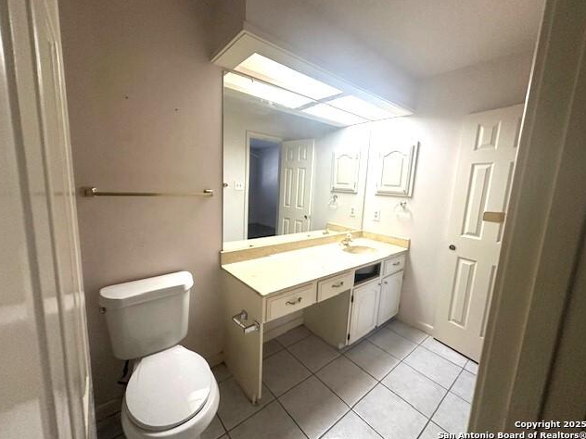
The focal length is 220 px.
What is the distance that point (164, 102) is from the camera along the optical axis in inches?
50.4

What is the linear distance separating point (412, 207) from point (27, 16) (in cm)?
250

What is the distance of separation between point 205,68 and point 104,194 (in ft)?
3.15

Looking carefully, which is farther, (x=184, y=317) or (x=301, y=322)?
(x=301, y=322)

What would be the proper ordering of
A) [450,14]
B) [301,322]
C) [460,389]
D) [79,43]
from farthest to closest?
1. [301,322]
2. [460,389]
3. [450,14]
4. [79,43]

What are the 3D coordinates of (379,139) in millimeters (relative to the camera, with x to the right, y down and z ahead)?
(939, -870, 2404)

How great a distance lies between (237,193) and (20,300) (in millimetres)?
1488

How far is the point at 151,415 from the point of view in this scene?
36.0 inches

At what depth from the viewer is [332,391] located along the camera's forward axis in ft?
5.11

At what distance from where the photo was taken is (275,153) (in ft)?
6.50

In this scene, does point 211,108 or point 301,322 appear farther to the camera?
point 301,322

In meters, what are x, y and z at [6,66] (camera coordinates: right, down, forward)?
(-0.32, -0.17, 0.24)

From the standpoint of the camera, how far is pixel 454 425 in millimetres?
1365

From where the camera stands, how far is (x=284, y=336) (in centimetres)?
211

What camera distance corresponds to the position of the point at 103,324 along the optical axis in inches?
49.1

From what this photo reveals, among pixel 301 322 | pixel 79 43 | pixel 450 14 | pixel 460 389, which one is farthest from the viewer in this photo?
pixel 301 322

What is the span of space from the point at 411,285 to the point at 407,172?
116cm

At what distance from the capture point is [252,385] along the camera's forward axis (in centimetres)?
143

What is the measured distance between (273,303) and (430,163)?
6.29 ft

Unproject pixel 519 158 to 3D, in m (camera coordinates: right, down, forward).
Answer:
(0.33, -0.09, 0.33)

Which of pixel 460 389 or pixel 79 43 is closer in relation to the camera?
pixel 79 43

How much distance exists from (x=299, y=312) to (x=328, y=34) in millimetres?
2291

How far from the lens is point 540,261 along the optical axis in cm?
31
